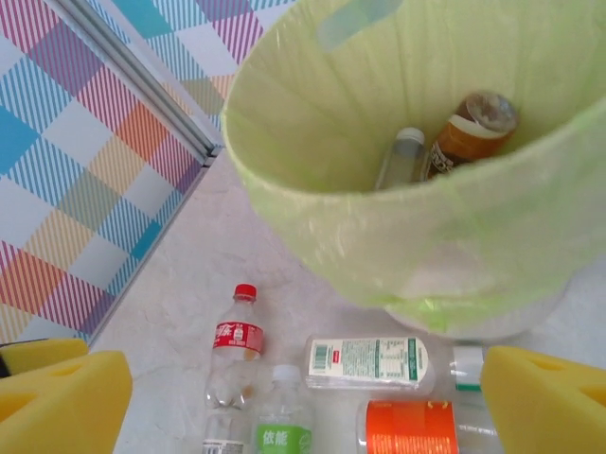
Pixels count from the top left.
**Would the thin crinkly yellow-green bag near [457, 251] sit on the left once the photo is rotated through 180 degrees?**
yes

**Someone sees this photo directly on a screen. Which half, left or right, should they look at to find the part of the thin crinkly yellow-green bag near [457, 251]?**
right

